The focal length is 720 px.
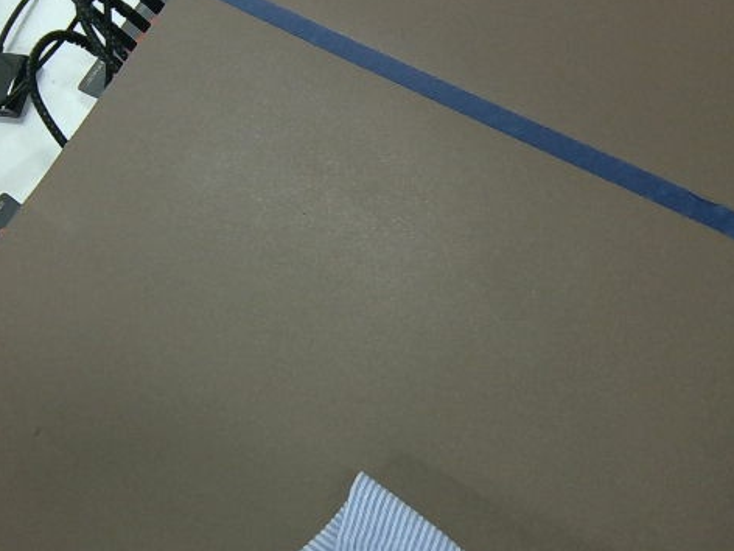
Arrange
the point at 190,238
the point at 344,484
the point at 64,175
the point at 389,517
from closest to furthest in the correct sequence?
the point at 389,517 → the point at 344,484 → the point at 190,238 → the point at 64,175

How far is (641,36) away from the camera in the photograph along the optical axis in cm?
29.6

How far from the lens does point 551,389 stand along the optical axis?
262 millimetres

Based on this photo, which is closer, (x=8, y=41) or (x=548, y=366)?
(x=548, y=366)

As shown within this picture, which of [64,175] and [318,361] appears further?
[64,175]

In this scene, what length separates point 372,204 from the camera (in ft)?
1.001

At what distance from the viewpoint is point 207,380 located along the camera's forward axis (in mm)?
300

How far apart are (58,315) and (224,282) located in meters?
0.081

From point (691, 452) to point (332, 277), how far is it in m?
0.151

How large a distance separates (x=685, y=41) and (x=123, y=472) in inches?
11.40

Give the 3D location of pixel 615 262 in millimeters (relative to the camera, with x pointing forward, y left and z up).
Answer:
(270, -94, 5)

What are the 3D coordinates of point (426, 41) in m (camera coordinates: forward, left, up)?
(0.323, -0.027, 0.105)

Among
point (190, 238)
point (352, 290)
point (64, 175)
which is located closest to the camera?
point (352, 290)

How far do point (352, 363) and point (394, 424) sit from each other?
0.030 meters

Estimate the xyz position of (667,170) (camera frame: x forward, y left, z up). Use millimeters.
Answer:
(276, -117, 41)

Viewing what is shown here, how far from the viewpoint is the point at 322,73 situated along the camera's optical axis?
332mm

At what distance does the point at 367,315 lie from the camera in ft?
0.952

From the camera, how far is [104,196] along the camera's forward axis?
0.343m

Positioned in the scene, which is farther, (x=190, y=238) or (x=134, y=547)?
(x=190, y=238)

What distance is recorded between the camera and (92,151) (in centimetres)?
35.3

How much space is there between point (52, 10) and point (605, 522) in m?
0.508

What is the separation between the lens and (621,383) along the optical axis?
0.256 meters

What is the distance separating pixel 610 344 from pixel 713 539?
73 mm
